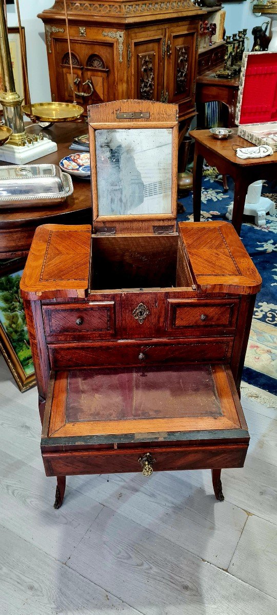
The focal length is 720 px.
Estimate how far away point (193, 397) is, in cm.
180.0
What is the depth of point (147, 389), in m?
1.830
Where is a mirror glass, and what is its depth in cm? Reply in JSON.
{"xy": [133, 171], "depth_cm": 204.7}
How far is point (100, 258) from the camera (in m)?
2.095
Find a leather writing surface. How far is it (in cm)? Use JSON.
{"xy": [141, 393], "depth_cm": 181.4}
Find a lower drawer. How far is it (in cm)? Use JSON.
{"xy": [157, 454], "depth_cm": 172.8}
